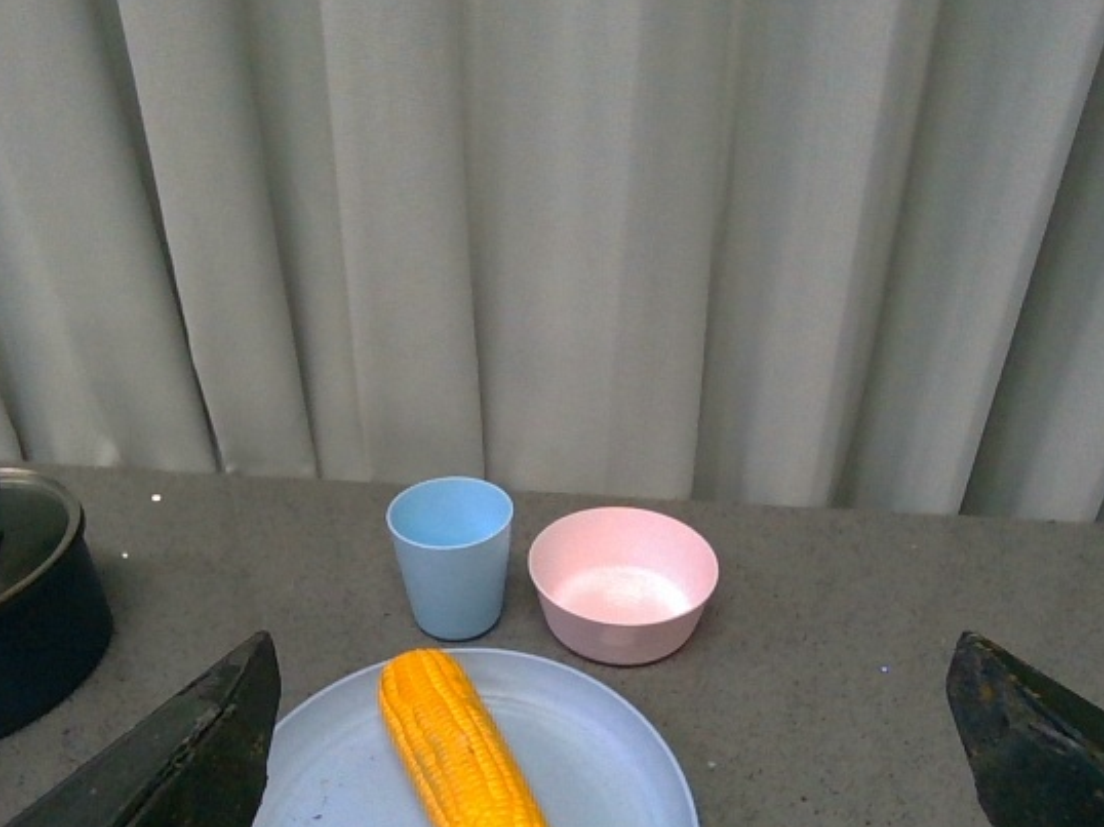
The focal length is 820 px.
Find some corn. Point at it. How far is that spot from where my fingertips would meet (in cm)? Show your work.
Where the fingertips would meet: at (594, 653), depth ~ 10.0 cm
Corn: at (485, 817), depth ~ 35.6 cm
Forward = object depth - fingertip depth = 35.6 - 10.0 = 25.6 cm
Right of the fingertips ~ -2.8 cm
Down from the fingertips ~ 13.0 cm
Straight-line distance = sqrt(forward**2 + right**2 + down**2) = sqrt(25.6**2 + (-2.8)**2 + 13.0**2) = 28.8 cm
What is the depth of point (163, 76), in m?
0.512
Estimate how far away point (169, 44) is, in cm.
50.3
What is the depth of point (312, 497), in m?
0.672
